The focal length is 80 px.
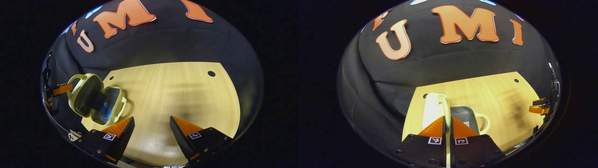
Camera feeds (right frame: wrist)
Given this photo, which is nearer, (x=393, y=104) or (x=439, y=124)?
(x=439, y=124)

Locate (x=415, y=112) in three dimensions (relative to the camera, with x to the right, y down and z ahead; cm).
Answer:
(-26.5, 25.3, 52.3)

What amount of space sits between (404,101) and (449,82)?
586mm

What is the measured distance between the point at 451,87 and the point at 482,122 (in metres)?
0.419

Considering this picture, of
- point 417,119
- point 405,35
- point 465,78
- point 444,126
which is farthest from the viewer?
point 465,78

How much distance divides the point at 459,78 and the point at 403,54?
509 mm

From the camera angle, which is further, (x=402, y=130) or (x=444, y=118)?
(x=402, y=130)

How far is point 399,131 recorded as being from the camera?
22.89 inches

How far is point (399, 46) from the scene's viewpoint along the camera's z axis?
0.374 m

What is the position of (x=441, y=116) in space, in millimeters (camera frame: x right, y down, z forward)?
(-13, 73, 140)

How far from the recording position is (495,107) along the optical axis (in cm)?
43.6

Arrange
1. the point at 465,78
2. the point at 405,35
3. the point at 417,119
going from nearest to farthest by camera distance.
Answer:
the point at 405,35 < the point at 417,119 < the point at 465,78

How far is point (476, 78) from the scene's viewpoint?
2.293 feet

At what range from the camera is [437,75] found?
0.615 meters

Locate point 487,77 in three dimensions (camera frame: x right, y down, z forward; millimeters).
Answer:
(396, -92, 682)

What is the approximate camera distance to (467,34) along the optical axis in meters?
0.359

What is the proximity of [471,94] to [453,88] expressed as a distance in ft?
0.578

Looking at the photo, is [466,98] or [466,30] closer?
[466,30]

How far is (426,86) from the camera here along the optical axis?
74.2cm

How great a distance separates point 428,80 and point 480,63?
474mm

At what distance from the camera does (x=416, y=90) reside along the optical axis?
73.1 centimetres

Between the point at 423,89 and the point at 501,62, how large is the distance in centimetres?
80.1

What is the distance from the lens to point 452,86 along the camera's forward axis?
0.687 m
